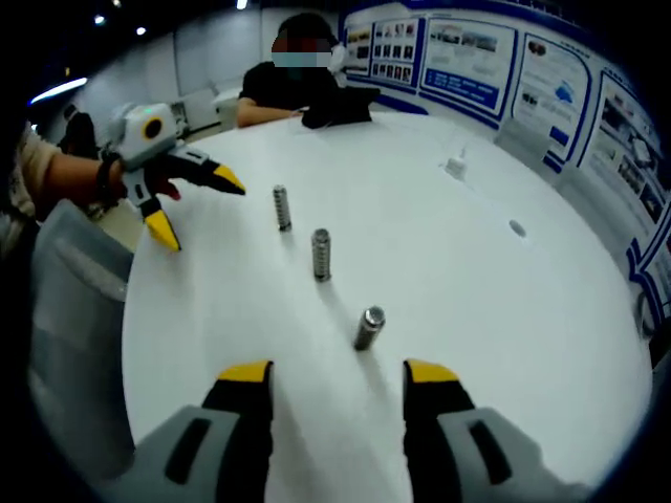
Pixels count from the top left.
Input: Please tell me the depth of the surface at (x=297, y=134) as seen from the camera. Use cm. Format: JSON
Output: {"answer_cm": 48.9}
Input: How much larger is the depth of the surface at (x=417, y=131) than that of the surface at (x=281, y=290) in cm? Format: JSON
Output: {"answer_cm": 37.4}
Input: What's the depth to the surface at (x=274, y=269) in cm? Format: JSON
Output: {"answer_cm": 21.9}
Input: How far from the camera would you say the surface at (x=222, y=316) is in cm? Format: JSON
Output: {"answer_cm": 18.0}
